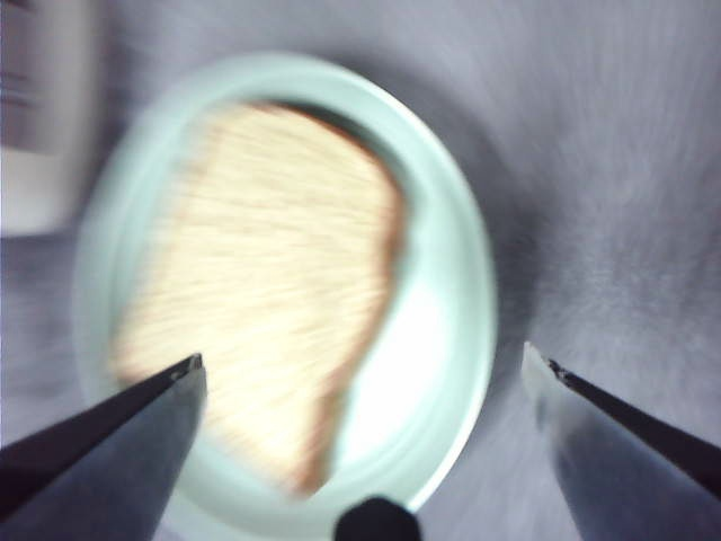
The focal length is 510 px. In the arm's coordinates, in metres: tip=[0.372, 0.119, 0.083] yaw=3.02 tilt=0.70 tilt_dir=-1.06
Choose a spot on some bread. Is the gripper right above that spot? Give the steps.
Bread: at (268, 281)
Spot straight below the gripper: (444, 364)
Gap right in the picture ~ -0.072 m
Gap up in the picture ~ 0.034 m
Picture right, in the arm's axes = (cos(yaw), sin(yaw)) = (cos(3.02), sin(3.02)) = (-0.993, 0.121)
Picture up, in the arm's axes = (-sin(yaw), cos(yaw)) = (-0.121, -0.993)
Move = gap right * picture right + gap up * picture up = -0.072 * (-0.993, 0.121) + 0.034 * (-0.121, -0.993) = (0.067, -0.042) m
New position = tip + move = (0.372, 0.119) + (0.067, -0.042) = (0.439, 0.077) m
Distance to move = sqrt(0.067**2 + (-0.042)**2) = 0.079 m
Lined up (within 0.02 m)? 0.079 >= 0.02, so no
